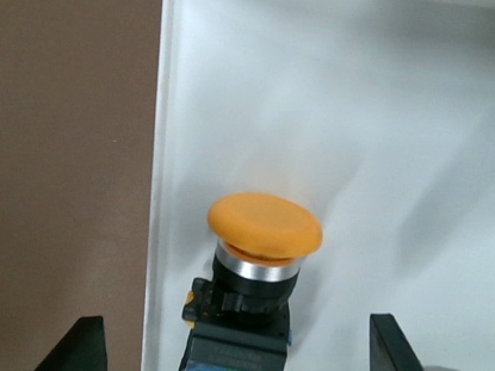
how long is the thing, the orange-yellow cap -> It's about 4.1 centimetres long.
